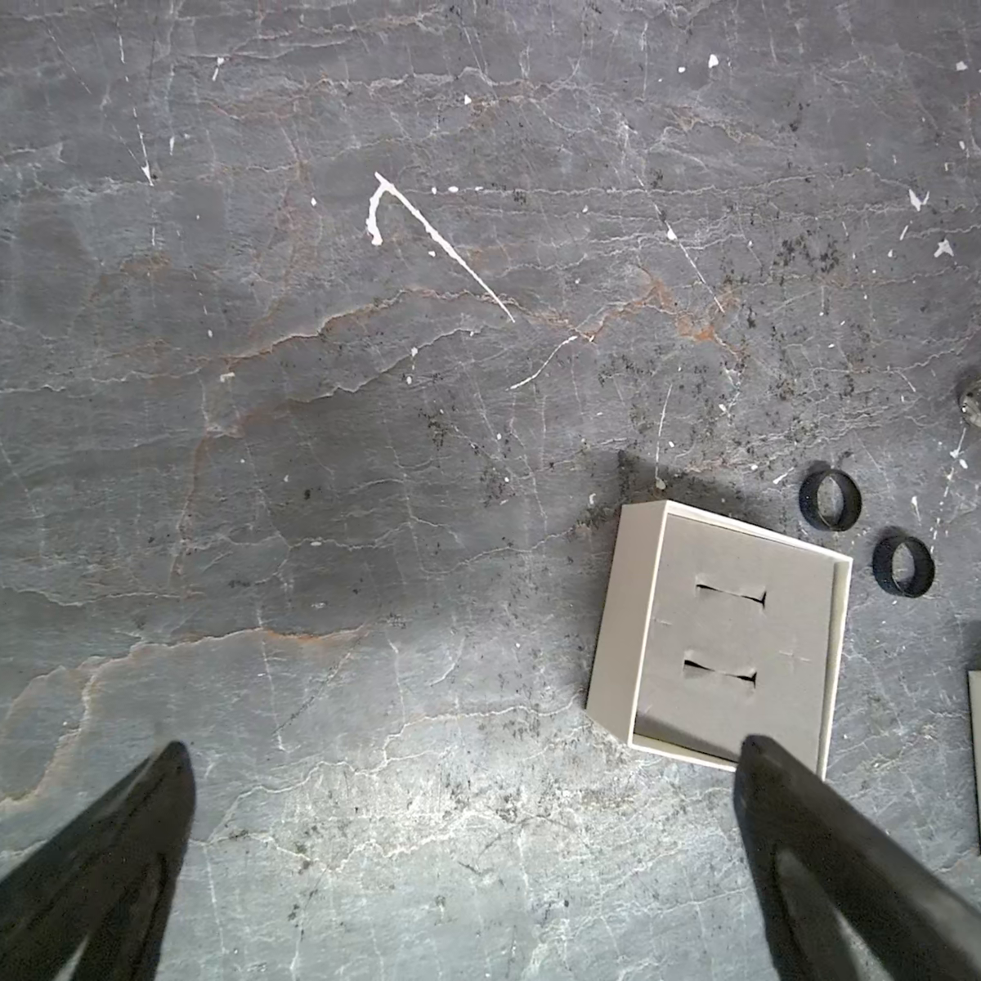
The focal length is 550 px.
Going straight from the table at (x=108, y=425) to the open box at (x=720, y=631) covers 208 millimeters.
